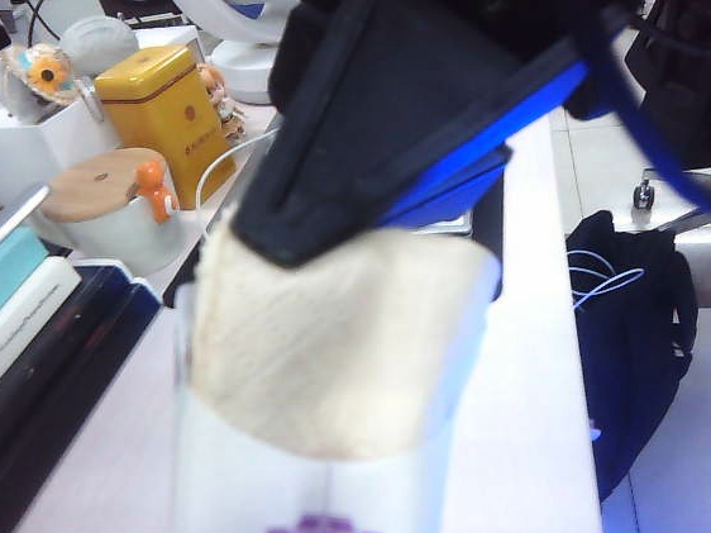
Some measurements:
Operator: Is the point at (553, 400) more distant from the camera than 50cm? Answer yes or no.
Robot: no
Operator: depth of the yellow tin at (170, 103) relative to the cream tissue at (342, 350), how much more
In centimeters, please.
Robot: 44.6
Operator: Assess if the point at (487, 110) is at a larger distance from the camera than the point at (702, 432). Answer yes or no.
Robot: no
